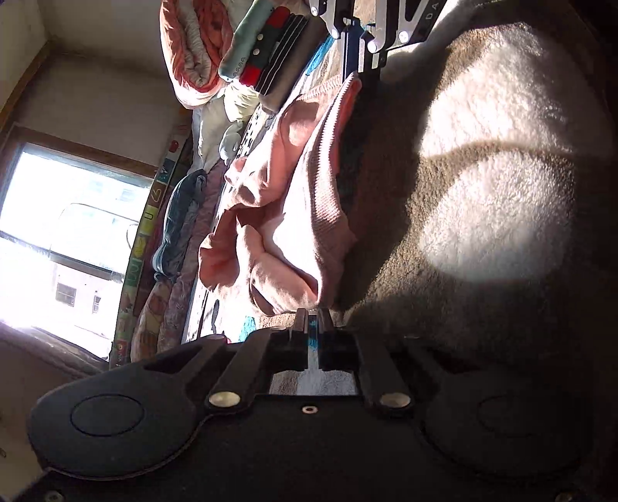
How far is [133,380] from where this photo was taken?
2.27 inches

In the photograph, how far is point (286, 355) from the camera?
0.100 m

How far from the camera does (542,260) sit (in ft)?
0.236

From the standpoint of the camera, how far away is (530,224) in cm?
7.9

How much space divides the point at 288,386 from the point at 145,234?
1732mm

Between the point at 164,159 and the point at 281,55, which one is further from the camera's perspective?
the point at 164,159

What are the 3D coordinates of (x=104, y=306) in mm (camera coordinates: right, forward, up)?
(-1355, 1520, -377)

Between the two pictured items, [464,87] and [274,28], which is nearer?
[464,87]

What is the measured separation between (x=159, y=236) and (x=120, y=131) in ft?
2.699

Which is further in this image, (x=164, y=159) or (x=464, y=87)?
(x=164, y=159)

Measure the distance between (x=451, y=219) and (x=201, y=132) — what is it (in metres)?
1.449

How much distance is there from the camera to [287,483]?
0.123ft

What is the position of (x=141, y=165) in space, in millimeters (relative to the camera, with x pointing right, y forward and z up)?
(-1120, 1620, 551)

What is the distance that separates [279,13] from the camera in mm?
431

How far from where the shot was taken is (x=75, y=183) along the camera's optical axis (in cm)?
146.6

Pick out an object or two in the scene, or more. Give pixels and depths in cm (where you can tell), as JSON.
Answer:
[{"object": "rolled orange quilt", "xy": [192, 41], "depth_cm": 80.6}, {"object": "garment", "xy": [286, 215]}]

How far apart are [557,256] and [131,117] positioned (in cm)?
221.4

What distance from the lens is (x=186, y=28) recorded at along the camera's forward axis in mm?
771
